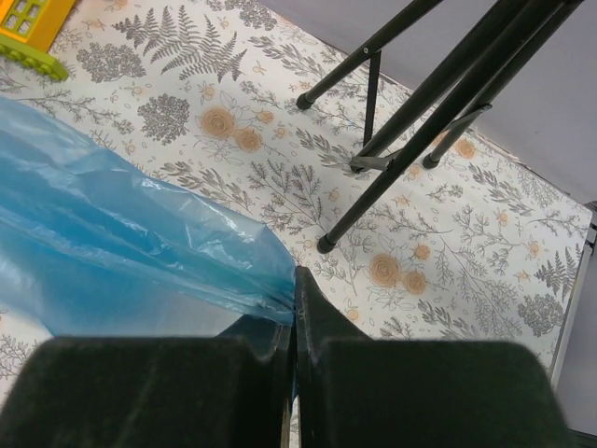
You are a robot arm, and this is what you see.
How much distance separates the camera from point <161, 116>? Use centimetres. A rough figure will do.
42 centimetres
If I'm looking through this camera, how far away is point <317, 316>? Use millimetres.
93 millimetres
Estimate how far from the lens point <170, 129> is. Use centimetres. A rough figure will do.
42 centimetres
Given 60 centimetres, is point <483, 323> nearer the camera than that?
Yep
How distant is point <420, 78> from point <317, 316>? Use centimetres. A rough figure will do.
48 centimetres
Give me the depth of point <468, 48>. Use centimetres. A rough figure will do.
24 centimetres
